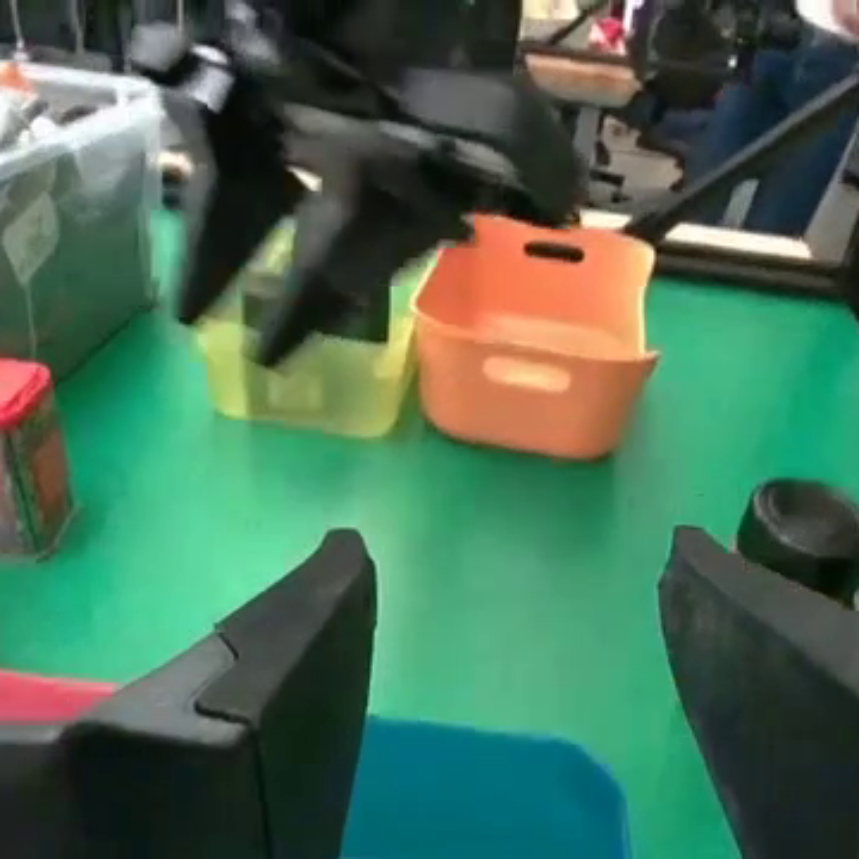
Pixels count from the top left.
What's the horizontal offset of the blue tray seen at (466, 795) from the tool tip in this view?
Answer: 0.3 cm left
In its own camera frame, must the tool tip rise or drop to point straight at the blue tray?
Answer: down
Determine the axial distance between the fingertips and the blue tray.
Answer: ~9.2 cm
